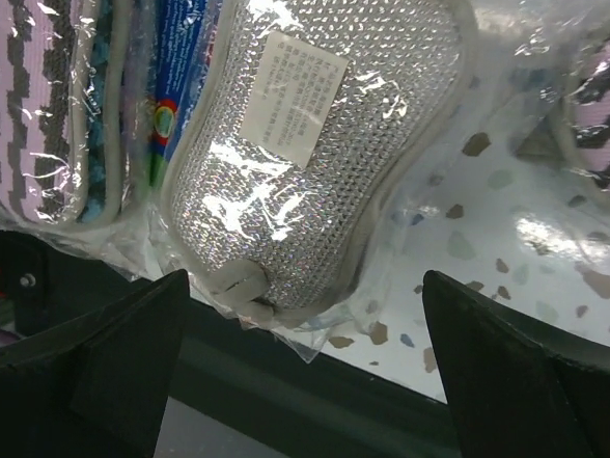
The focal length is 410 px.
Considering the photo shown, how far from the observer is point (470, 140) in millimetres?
237

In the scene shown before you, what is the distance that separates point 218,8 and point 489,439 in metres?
0.198

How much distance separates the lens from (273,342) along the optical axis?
328 mm

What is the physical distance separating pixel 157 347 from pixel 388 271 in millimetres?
189

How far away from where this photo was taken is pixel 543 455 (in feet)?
0.244

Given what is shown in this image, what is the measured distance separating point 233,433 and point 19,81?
0.320 metres

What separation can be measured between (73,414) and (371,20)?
13.4 centimetres

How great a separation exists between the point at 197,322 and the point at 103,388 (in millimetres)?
270

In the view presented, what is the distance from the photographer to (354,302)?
0.968 ft

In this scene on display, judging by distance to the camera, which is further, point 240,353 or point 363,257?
point 240,353

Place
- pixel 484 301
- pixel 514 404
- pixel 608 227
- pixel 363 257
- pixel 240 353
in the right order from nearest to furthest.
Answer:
pixel 514 404 < pixel 484 301 < pixel 363 257 < pixel 608 227 < pixel 240 353

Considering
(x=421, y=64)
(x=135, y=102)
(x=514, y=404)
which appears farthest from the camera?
(x=135, y=102)

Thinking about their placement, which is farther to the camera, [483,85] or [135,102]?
[483,85]

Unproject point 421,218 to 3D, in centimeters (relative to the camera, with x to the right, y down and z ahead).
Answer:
(7.5, -0.7, 26.0)

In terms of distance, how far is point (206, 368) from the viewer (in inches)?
14.12

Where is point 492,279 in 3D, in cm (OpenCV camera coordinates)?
(11.9, 3.2, 25.6)

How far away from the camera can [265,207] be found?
0.164 meters

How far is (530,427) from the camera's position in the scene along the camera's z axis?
77 millimetres

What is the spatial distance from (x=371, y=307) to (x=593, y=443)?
0.755 ft

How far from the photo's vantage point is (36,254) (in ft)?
1.273

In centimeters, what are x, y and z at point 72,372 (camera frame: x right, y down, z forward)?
(-4.4, 2.7, 7.7)

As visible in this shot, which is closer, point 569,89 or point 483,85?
point 569,89

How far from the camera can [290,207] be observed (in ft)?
0.524
